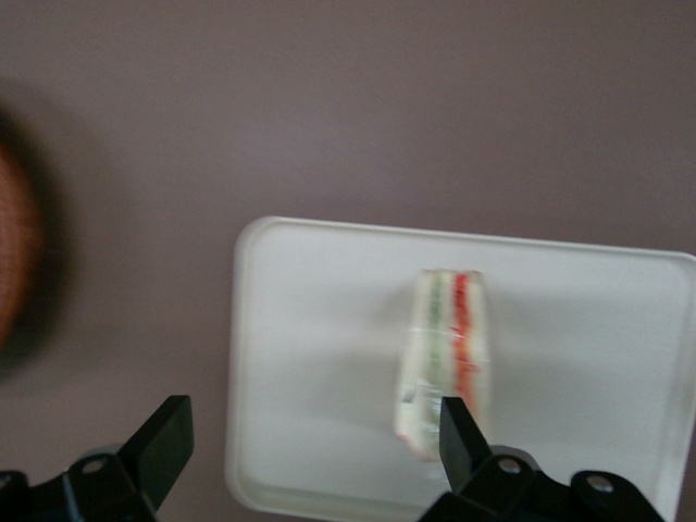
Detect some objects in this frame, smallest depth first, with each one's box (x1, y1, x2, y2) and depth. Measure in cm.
brown round basket: [0, 142, 42, 349]; 32.8 cm
wrapped sandwich: [395, 270, 490, 460]; 33.0 cm
white plastic tray: [225, 217, 696, 522]; 34.1 cm

